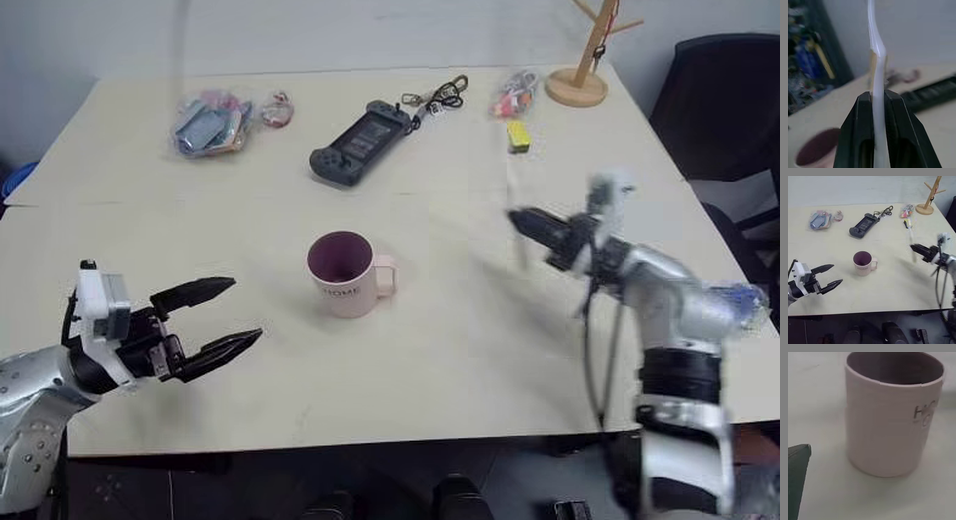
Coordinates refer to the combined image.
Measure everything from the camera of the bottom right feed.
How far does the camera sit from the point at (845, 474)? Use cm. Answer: about 23.4 centimetres
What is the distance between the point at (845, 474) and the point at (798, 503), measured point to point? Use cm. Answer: about 14.6 centimetres
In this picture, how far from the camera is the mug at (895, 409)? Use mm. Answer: about 183 millimetres
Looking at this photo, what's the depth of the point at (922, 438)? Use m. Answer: about 0.214 metres
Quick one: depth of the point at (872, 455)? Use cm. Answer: about 21.5 centimetres
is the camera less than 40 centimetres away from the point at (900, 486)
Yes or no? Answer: yes
